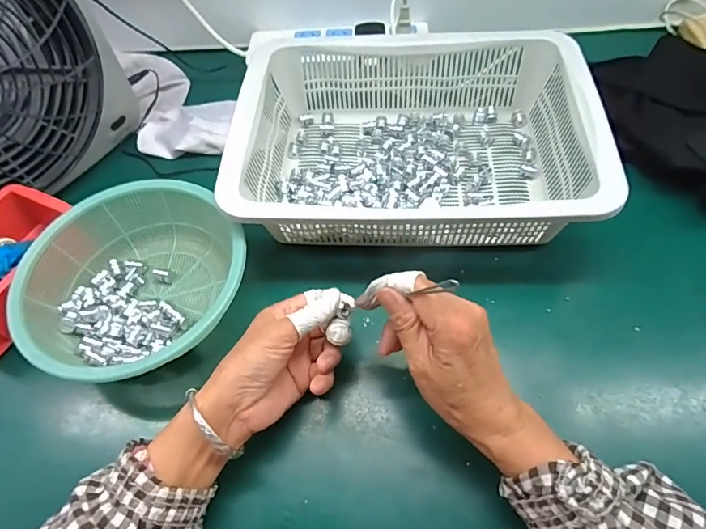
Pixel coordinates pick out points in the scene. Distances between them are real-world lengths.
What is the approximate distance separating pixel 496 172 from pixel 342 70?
0.227 meters

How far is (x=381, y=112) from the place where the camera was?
53.0 centimetres

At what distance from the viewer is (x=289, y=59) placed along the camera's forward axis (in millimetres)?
486

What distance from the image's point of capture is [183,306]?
417 mm

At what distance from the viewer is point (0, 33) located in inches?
15.69

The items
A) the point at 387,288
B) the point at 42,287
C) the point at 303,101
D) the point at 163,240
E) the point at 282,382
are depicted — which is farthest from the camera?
the point at 303,101

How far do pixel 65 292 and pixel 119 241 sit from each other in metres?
0.067

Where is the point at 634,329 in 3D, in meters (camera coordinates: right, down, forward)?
(0.236, 0.055, 0.377)

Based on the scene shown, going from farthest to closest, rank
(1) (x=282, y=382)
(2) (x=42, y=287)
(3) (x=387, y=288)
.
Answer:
(2) (x=42, y=287)
(1) (x=282, y=382)
(3) (x=387, y=288)

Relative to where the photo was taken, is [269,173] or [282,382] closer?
[282,382]

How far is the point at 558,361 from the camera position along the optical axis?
1.227 ft

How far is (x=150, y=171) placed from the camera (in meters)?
0.521

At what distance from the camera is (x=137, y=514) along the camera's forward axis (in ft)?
0.895

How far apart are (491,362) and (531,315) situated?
0.461 feet

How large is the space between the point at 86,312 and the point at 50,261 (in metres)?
0.057

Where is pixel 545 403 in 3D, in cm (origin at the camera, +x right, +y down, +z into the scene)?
(15.3, 11.1, 35.8)

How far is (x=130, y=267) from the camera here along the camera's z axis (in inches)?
17.14

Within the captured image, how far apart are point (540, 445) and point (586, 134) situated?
26.3 centimetres

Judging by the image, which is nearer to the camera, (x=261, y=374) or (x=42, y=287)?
(x=261, y=374)

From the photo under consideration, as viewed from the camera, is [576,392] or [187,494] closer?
[187,494]

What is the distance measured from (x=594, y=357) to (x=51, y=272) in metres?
0.476

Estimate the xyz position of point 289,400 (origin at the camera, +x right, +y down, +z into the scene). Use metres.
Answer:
(-0.047, 0.102, 0.335)

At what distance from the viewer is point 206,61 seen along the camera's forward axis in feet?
1.988
